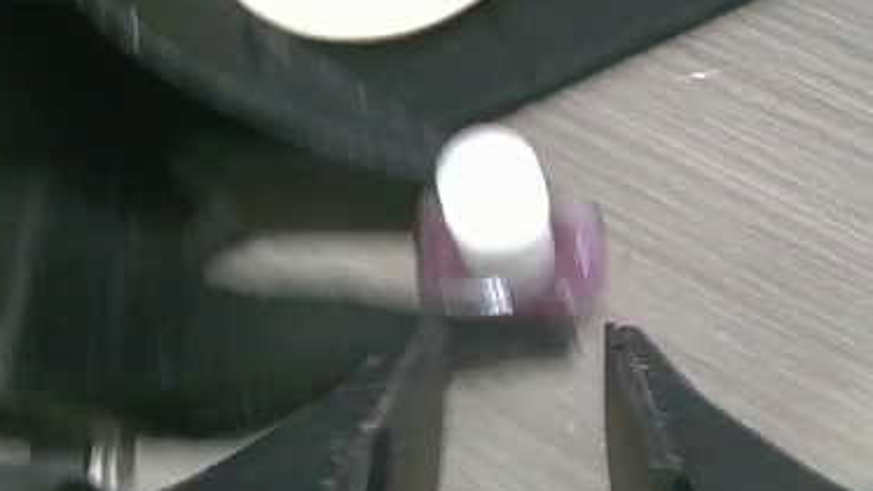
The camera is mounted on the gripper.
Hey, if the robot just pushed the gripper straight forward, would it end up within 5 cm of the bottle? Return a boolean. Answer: True
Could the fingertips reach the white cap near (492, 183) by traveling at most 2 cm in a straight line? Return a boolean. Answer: False
